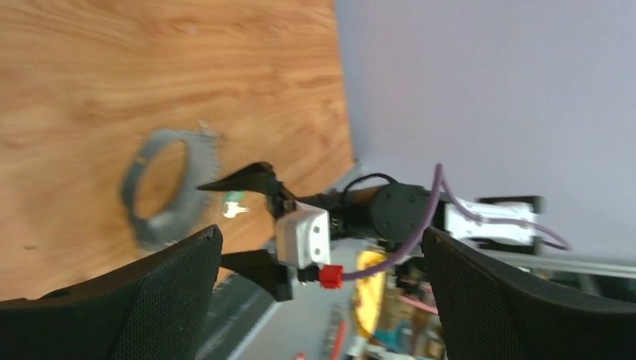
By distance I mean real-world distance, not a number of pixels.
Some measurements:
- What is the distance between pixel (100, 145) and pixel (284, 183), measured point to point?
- approximately 36 cm
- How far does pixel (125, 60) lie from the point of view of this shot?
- approximately 37 cm
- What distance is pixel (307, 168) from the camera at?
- approximately 75 cm
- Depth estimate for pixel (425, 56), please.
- approximately 87 cm
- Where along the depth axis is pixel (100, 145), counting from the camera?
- approximately 35 cm
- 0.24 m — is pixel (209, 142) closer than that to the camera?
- no
